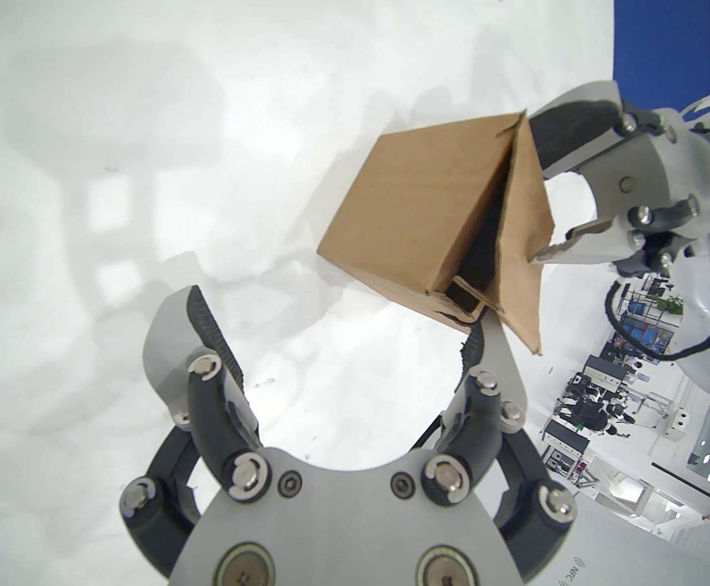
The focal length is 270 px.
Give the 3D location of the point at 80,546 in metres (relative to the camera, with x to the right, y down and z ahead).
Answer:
(-0.152, 0.141, 0.129)

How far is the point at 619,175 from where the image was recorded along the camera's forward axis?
0.127m

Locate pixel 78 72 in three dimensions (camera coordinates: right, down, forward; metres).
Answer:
(-0.090, -0.076, 0.078)

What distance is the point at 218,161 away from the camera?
112 mm

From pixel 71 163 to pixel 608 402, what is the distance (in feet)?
23.745

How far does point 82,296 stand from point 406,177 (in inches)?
5.77

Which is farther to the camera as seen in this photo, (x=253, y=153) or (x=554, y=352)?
(x=554, y=352)

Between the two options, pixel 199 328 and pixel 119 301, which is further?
pixel 119 301

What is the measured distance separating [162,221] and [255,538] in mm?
115

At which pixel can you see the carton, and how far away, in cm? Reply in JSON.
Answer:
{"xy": [427, 222], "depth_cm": 10.7}

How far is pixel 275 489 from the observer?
58mm

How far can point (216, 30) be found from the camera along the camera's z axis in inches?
3.76

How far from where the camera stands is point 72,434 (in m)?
0.113

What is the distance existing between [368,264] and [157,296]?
0.315 ft

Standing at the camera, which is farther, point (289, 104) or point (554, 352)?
point (554, 352)

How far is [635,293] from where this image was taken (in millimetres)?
4447

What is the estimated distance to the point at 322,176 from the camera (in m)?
0.143

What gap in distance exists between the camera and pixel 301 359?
17.7 cm
